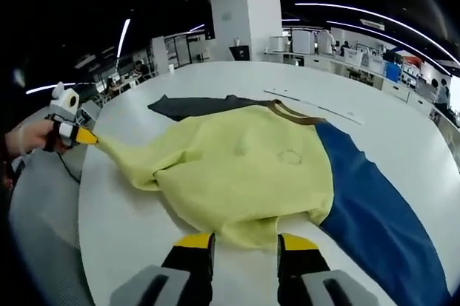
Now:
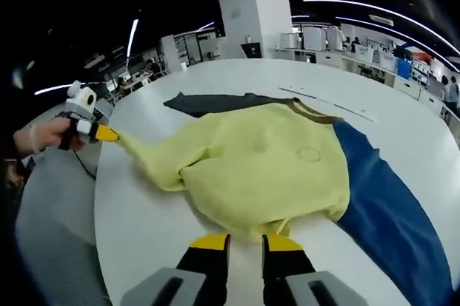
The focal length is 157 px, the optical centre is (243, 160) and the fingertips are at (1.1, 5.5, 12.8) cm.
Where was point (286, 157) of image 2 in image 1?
[267, 160]
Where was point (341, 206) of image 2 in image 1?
[324, 209]
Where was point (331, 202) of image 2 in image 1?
[313, 205]
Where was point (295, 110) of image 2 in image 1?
[276, 112]
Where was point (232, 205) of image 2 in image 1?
[211, 209]
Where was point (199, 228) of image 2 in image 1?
[177, 230]
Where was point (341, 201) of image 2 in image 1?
[324, 204]
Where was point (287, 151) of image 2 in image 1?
[268, 154]
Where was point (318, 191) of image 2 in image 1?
[300, 194]
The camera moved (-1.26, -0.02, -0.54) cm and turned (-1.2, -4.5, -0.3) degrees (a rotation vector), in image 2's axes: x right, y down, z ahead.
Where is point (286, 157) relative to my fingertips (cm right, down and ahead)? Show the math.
Match in image 1: (267, 160)
Lens distortion: small
With the camera's turn undone = (267, 160) rotated by (1.2, 4.5, 0.3) degrees = (280, 157)
Disparity in x = 280 - 286 = -6 px, too small to triangulate
Depth by eye ≈ 20.2 cm
Right of the camera ≈ 5.7 cm
Down from the camera ≈ -0.4 cm
Offset = (right, down, depth) - fingertips = (5.7, -0.4, 20.2) - (1.1, 5.5, 12.8) = (4.6, -5.9, 7.4) cm
Would closing now pinch that exact spot? no
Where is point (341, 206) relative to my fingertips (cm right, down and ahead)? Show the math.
Match in image 1: (324, 209)
Lens distortion: too large to triangulate
Depth by eye ≈ 13.4 cm
Right of the camera ≈ 10.0 cm
Down from the camera ≈ 4.7 cm
Offset = (right, down, depth) - fingertips = (10.0, 4.7, 13.4) - (1.1, 5.5, 12.8) = (8.9, -0.8, 0.6) cm
Would closing now pinch that exact spot? no
